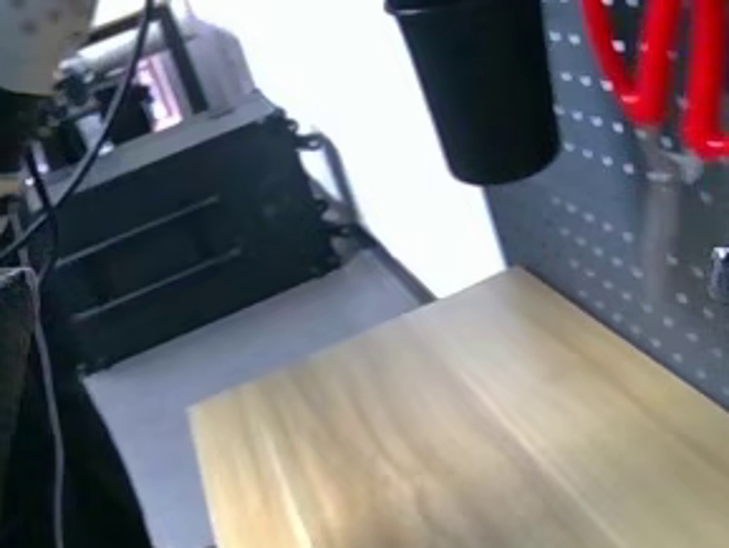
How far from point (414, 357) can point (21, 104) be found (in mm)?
388

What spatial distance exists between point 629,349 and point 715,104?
314mm

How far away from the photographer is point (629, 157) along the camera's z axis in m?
0.570

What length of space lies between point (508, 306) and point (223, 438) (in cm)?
23.4

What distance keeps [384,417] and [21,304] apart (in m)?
0.585

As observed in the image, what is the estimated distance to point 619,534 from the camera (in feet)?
1.647

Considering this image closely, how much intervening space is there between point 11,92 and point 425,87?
197mm

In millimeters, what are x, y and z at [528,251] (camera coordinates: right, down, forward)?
(128, -19, 795)

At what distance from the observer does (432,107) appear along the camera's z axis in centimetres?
50.4

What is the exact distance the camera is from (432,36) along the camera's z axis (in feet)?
1.504

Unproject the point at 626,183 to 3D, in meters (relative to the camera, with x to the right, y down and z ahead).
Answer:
(0.152, -0.053, 0.588)

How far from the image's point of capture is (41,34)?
410mm

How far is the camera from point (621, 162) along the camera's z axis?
1.908 ft

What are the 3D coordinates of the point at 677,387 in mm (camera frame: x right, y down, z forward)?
(181, 65, 593)

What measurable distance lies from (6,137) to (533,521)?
32.7 centimetres

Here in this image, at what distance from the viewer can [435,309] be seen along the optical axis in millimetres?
798

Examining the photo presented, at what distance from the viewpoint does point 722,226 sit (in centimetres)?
51.1

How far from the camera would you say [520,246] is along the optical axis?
0.812 meters
